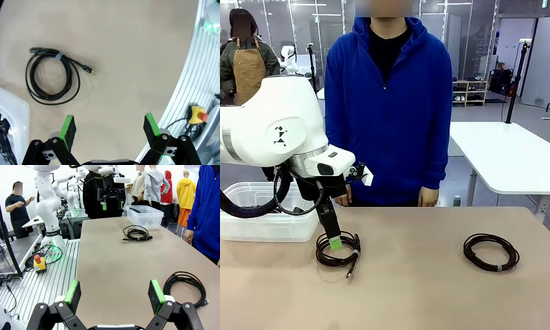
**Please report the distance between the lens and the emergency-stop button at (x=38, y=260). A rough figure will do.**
649 mm

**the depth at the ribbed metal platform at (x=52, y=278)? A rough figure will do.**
633 mm

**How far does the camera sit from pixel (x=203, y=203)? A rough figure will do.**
570 mm

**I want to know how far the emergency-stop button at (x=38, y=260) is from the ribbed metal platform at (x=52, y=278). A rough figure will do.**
144 mm

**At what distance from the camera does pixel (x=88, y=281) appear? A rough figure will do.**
401 mm

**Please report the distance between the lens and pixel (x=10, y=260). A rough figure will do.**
698 mm

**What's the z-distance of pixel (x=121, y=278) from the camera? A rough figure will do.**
411 mm

